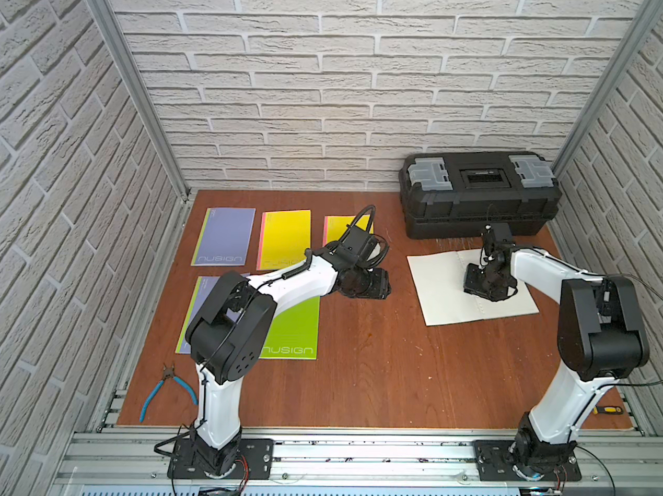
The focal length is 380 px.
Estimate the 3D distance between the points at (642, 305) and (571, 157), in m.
0.47
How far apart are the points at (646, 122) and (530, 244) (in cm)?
42.4
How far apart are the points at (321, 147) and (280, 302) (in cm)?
69.6
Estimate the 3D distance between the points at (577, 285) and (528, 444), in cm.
33.5
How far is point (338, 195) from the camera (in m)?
1.23
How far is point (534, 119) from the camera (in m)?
1.06
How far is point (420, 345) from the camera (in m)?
0.91
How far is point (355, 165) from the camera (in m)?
1.20
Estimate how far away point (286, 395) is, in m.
0.84
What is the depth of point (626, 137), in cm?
91.2
